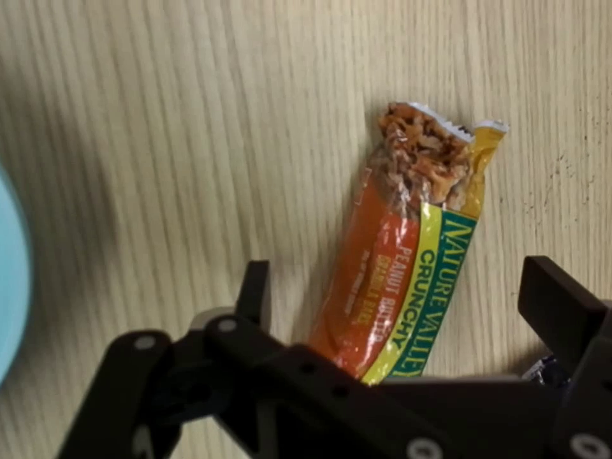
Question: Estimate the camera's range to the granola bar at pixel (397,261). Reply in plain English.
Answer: Looking through the camera, the granola bar at pixel (397,261) is about 6.2 in away.

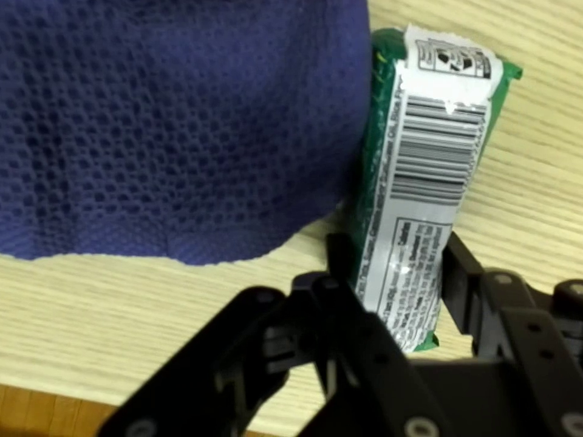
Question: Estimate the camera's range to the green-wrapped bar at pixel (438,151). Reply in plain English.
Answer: Looking through the camera, the green-wrapped bar at pixel (438,151) is about 5.2 in away.

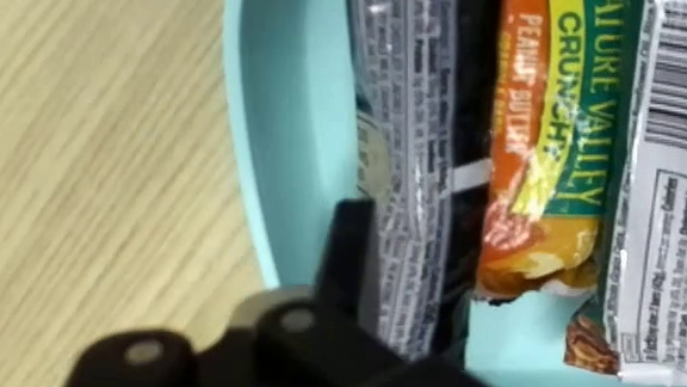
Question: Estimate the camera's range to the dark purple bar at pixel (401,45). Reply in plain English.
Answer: Looking through the camera, the dark purple bar at pixel (401,45) is about 7.3 in away.

